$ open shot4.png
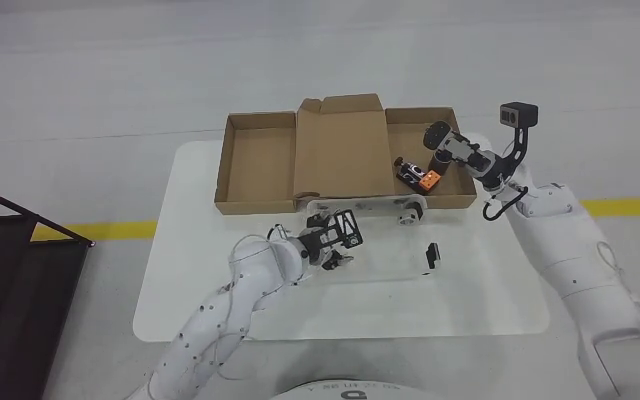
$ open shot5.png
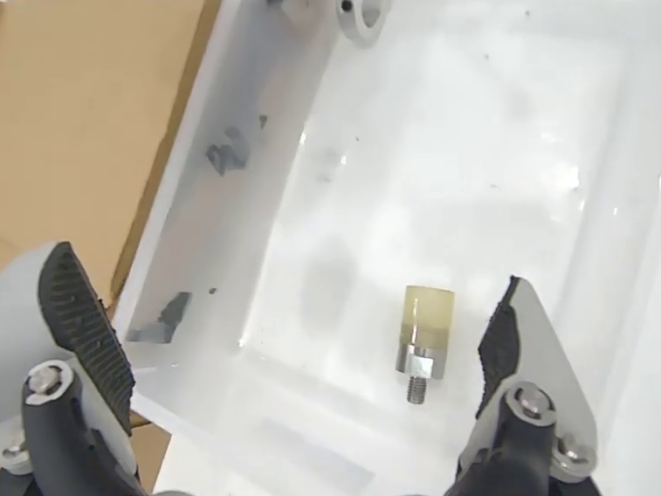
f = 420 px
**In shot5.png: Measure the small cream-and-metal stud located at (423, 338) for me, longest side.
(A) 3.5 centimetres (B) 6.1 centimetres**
B

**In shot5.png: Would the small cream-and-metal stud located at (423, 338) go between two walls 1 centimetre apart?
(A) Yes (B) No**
B

